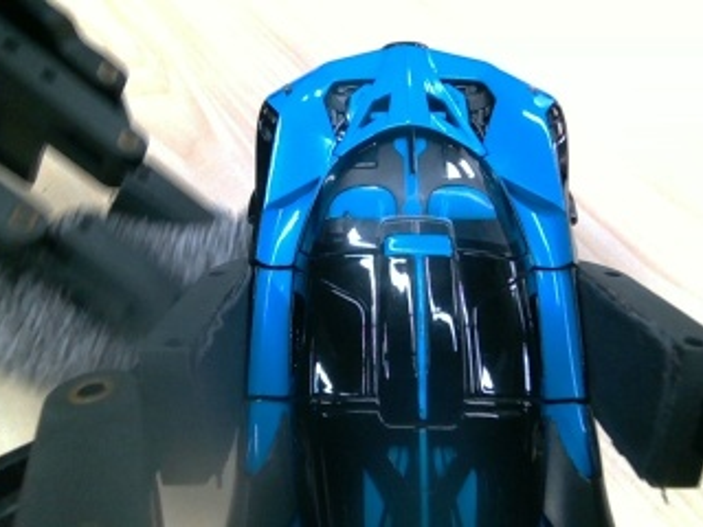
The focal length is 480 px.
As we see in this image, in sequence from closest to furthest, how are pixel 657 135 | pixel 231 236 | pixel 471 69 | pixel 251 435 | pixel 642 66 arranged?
pixel 251 435 < pixel 471 69 < pixel 231 236 < pixel 657 135 < pixel 642 66

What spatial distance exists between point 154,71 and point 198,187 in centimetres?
9.6

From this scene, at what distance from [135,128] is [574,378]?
12.3 centimetres

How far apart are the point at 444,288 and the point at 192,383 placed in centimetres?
4.2

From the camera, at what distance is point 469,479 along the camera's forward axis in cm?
7.6

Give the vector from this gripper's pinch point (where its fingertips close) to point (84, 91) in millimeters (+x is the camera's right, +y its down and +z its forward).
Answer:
(-82, -51, 14)

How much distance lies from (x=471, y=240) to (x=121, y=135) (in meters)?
0.099

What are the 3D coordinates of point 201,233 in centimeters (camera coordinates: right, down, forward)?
(-4.0, -0.8, 12.7)

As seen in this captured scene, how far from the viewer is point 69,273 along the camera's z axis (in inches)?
4.39

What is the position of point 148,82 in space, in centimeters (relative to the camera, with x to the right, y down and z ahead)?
(-11.7, -10.4, 27.7)

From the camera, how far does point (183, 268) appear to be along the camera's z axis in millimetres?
121

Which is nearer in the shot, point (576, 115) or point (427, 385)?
point (427, 385)

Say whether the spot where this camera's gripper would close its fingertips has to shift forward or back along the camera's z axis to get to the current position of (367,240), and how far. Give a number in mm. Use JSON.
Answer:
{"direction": "back", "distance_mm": 30}

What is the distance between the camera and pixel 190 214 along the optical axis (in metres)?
0.129

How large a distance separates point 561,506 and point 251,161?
0.210 m

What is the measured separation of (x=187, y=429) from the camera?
63 millimetres

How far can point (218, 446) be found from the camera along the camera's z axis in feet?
0.233

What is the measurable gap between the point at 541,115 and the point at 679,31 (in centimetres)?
26.1

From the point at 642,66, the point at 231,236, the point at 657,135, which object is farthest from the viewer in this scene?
the point at 642,66

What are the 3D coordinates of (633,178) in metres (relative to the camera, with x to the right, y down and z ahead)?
(0.135, -0.040, 0.223)

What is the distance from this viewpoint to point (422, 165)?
8.7cm

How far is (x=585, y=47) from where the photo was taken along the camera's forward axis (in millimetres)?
268

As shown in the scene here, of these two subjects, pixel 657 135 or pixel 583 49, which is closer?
pixel 657 135

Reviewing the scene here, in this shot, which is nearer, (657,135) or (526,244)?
(526,244)

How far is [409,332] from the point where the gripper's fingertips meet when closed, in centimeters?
3.4

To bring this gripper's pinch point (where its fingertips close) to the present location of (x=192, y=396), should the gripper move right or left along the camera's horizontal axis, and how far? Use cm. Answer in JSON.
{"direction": "left", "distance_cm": 3.3}

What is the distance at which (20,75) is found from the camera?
0.118 m
